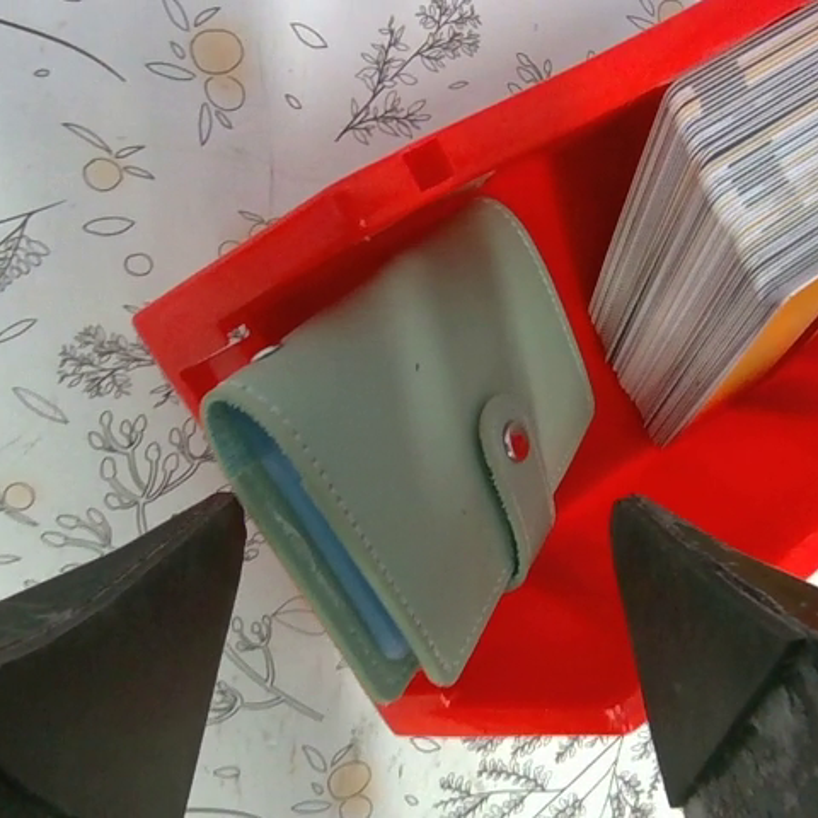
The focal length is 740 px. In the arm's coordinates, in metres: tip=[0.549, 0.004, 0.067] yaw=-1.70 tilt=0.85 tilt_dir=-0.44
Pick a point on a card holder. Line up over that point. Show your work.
Card holder: at (394, 426)
Where the gripper would land: (425, 507)
Error right in the image ≈ -0.006 m
Error up in the image ≈ 0.016 m
Image right, in the arm's axes = (cos(yaw), sin(yaw)) = (cos(-1.70), sin(-1.70)) = (-0.129, -0.992)
Image up, in the arm's axes = (-sin(yaw), cos(yaw)) = (0.992, -0.129)
Move = error right × image right + error up × image up = -0.006 × (-0.129, -0.992) + 0.016 × (0.992, -0.129) = (0.017, 0.004) m
Goal = tip + move = (0.549, 0.004) + (0.017, 0.004) = (0.566, 0.008) m
Length of the move = √(0.017² + 0.004²) = 0.017 m
Lined up to begin with (within 0.02 m)? 0.017 < 0.02, so yes
